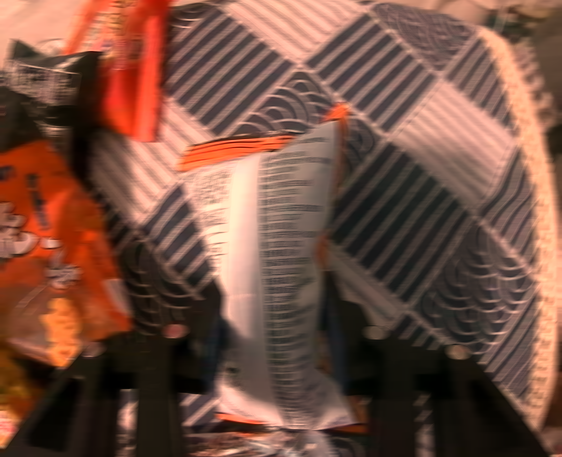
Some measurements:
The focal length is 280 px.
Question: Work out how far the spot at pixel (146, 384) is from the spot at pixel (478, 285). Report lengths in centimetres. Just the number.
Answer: 17

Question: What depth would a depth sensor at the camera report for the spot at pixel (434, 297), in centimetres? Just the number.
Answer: 14

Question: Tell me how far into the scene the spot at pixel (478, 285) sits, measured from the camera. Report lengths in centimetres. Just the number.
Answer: 14

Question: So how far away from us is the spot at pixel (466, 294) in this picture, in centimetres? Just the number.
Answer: 14

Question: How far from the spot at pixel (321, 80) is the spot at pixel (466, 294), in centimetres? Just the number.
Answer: 16

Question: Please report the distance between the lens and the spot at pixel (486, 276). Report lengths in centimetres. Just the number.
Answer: 14

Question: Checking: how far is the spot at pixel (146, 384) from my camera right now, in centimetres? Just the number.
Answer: 5

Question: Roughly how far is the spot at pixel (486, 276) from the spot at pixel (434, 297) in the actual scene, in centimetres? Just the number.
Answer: 4

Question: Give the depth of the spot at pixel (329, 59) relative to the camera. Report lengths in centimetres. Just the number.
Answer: 16

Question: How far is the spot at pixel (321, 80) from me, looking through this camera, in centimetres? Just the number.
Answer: 16

